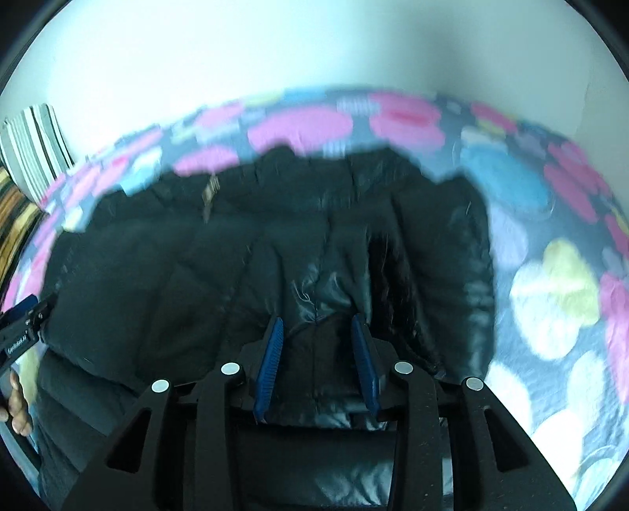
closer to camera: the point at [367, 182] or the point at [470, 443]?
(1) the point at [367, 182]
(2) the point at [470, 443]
(2) the point at [470, 443]

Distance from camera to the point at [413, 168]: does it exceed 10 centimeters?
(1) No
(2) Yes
(2) Yes

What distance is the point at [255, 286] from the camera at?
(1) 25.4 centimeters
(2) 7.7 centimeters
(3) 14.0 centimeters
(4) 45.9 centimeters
(3) 14.0 centimeters

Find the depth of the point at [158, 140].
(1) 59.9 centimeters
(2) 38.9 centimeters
(2) 38.9 centimeters

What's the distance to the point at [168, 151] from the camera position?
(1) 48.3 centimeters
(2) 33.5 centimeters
(2) 33.5 centimeters

